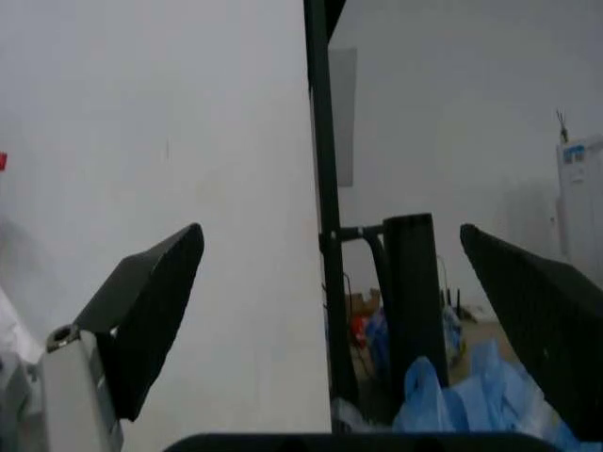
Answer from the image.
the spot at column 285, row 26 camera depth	0.549 meters
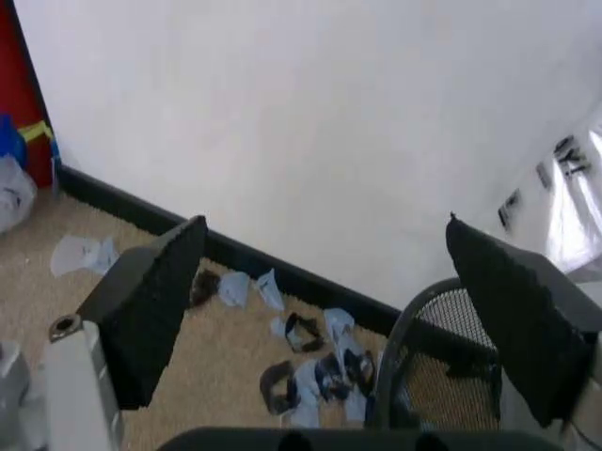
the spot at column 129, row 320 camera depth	0.079 meters
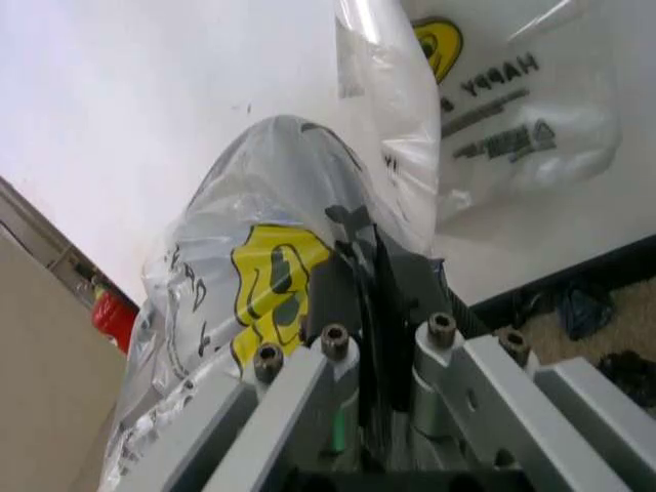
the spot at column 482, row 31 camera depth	0.332 meters
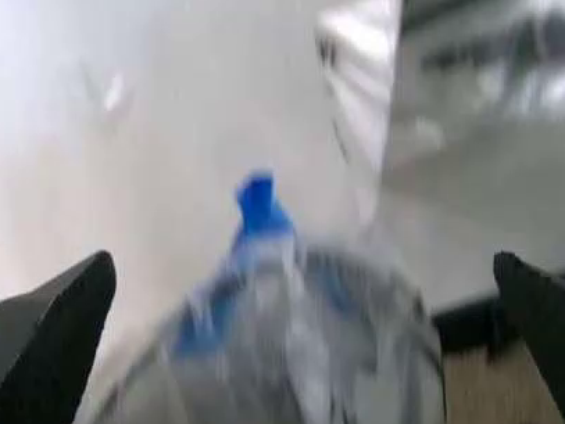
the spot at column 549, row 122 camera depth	0.377 meters
